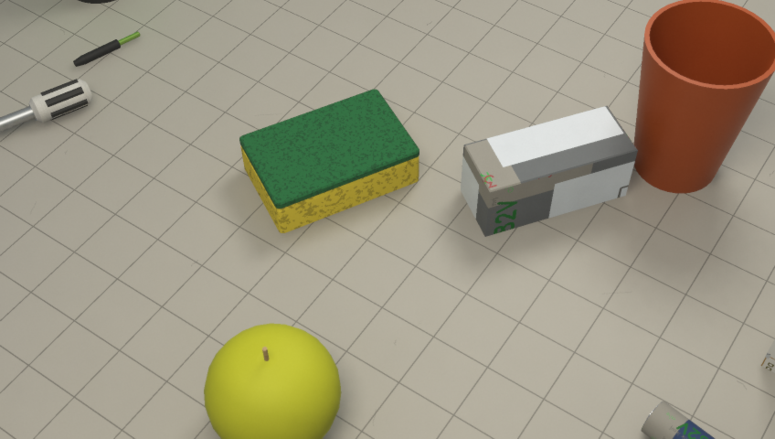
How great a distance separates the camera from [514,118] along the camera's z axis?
28.51 inches

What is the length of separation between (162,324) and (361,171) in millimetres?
155

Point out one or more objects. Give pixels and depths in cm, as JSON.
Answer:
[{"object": "plug", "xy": [103, 49], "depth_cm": 76.3}, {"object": "box", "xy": [546, 170], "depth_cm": 63.2}]

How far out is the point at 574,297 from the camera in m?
0.629

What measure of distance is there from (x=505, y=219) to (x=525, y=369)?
0.103 m

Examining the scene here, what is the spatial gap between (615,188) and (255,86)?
26.8 centimetres

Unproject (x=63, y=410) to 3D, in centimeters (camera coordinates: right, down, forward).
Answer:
(-18.5, 10.9, 58.4)

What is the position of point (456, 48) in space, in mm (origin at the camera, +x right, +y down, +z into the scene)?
(52, -128, 770)

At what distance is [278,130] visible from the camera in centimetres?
67.5

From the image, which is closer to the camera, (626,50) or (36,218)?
(36,218)

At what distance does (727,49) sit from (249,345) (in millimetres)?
356

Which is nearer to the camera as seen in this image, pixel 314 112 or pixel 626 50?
pixel 314 112

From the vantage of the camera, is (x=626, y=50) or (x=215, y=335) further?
(x=626, y=50)

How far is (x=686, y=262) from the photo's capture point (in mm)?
645

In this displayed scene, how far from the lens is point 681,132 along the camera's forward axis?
2.060ft

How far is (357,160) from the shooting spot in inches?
25.90

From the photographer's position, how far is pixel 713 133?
624 millimetres

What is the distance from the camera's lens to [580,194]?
25.93 inches
